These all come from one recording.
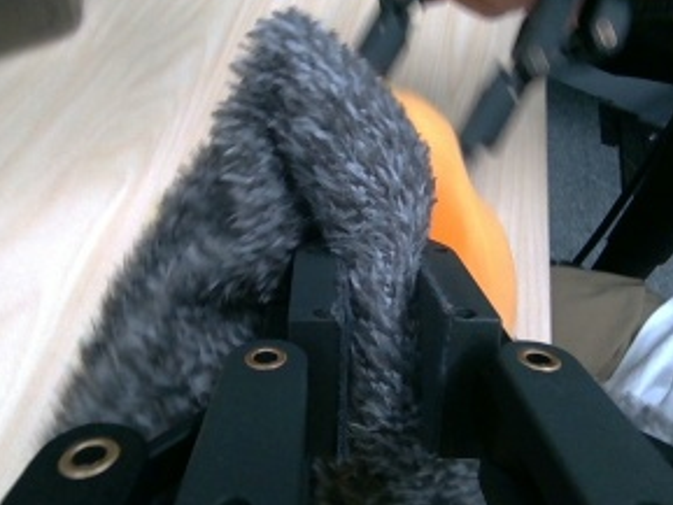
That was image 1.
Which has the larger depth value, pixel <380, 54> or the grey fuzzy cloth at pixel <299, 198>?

Pixel <380, 54>

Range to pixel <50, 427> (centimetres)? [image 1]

19.1 cm

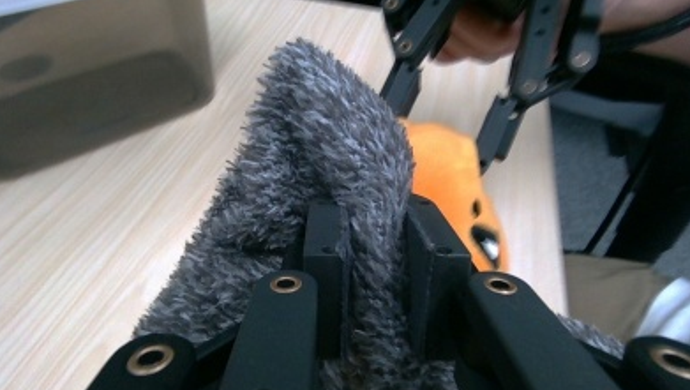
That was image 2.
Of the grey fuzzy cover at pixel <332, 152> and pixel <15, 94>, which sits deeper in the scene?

Pixel <15, 94>

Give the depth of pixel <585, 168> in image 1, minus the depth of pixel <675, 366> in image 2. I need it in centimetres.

128.3 cm

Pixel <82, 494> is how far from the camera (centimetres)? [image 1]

5.1 cm

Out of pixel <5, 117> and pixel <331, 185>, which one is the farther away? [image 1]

Pixel <5, 117>

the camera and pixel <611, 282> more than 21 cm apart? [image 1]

Yes

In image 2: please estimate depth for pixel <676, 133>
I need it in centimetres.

37.2 cm

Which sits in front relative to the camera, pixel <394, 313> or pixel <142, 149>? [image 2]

Pixel <394, 313>

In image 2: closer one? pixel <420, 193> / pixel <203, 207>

Pixel <420, 193>

